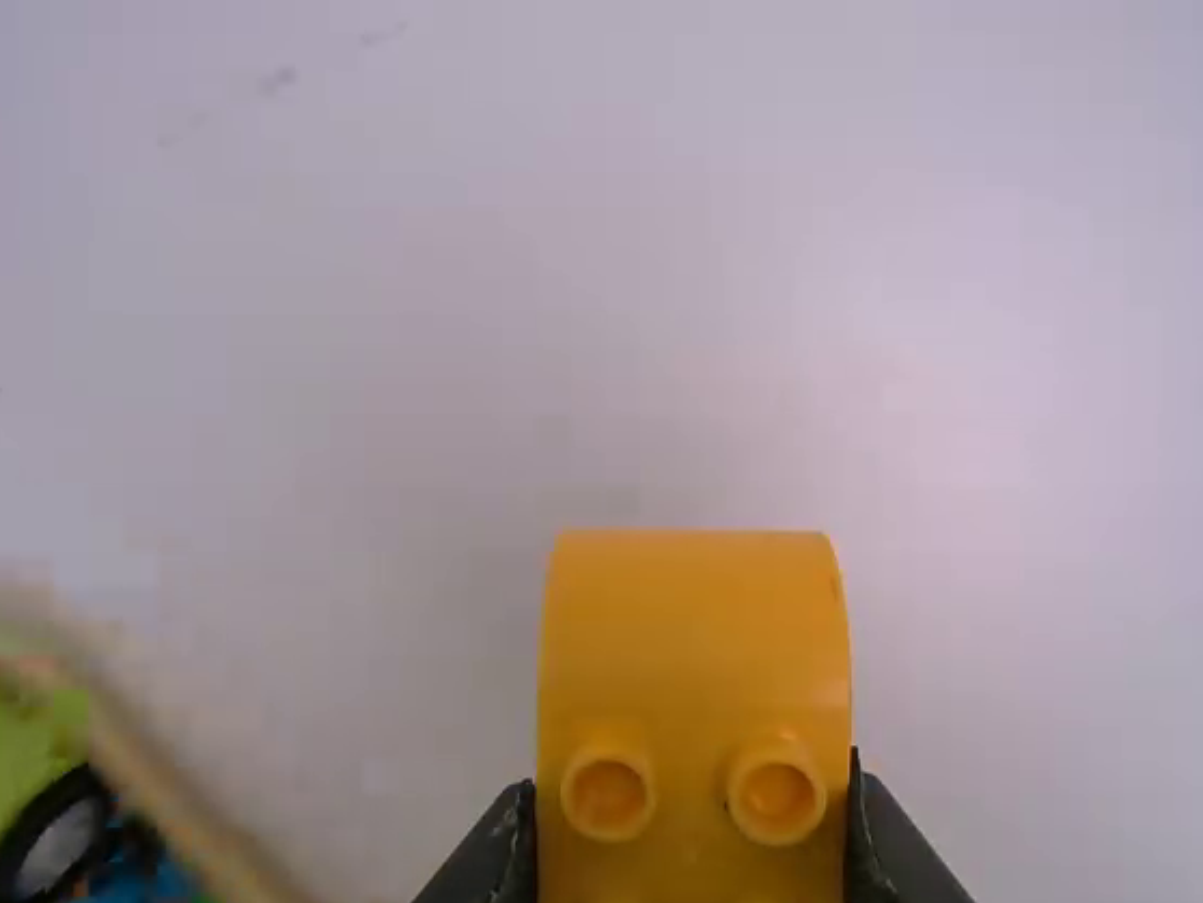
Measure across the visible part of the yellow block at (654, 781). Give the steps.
Physical size: about 3.0 cm
Opposite edges: (537, 781), (846, 781)
Apparent size = 846 - 537 = 309 px
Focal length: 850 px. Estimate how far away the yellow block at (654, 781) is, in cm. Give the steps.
Depth = focal length * physical size / apparent size = 850 * 3.0 / 309 = 8.3 cm
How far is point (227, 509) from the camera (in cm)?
17.3
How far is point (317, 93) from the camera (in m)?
0.17
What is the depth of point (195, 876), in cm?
17.8
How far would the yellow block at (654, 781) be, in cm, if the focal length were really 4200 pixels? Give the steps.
Depth = focal length * physical size / apparent size = 4200 * 3.0 / 309 = 40.8 cm
